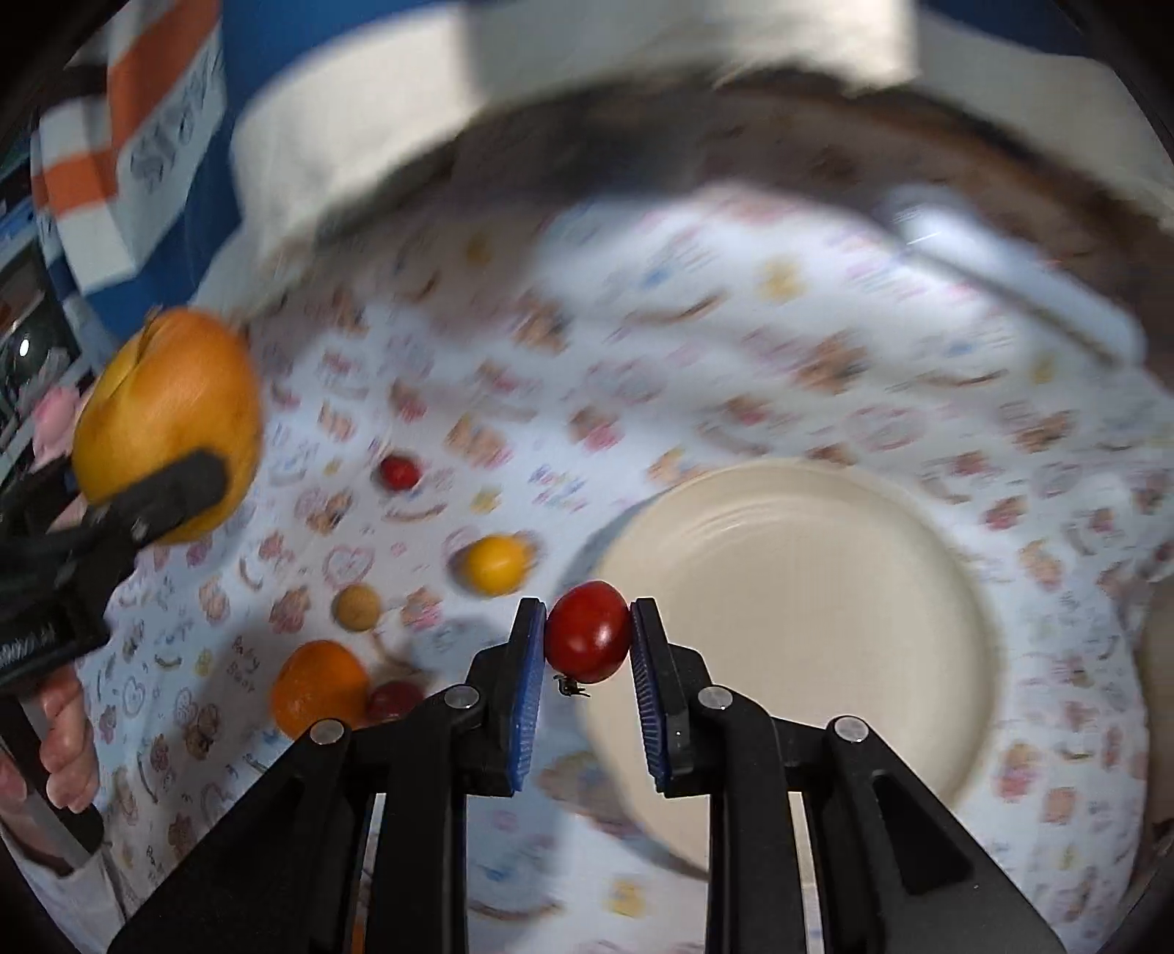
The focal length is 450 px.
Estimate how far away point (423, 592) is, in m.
0.216
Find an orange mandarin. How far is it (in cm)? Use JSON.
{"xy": [320, 687], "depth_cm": 14.3}
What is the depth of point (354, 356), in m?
0.258
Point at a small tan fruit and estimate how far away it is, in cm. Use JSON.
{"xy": [358, 606], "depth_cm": 19.1}
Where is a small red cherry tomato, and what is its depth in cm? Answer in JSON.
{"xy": [588, 639], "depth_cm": 10.7}
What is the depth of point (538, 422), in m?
0.260
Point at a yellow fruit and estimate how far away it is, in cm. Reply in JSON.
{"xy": [496, 563], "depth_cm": 19.8}
